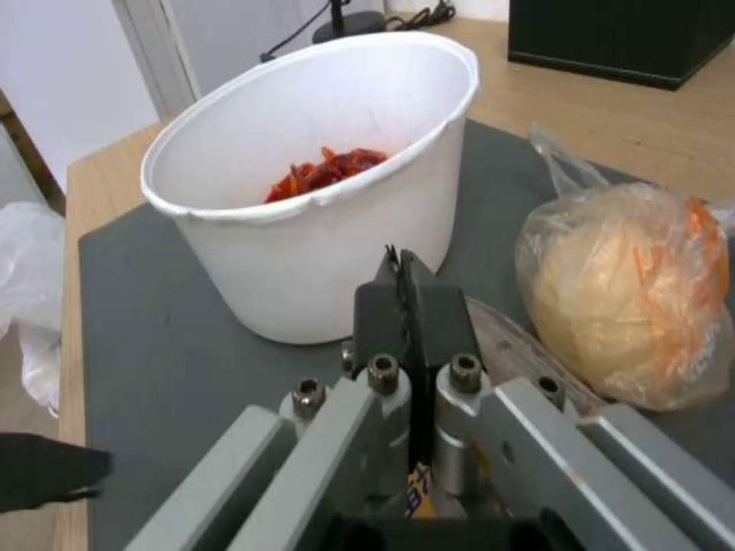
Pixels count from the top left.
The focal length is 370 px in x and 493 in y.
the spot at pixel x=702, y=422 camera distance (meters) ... 0.171
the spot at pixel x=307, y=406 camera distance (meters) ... 0.089
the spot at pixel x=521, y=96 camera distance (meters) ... 0.428
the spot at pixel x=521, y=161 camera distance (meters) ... 0.339
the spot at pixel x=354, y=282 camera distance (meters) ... 0.211
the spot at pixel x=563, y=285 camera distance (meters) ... 0.182
